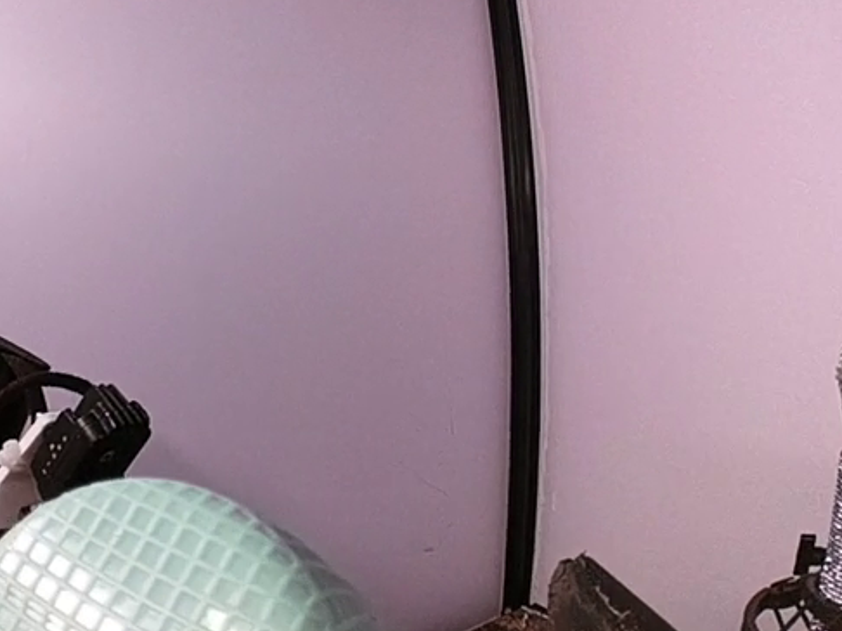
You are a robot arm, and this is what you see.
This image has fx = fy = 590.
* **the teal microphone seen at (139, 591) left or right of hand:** Left.
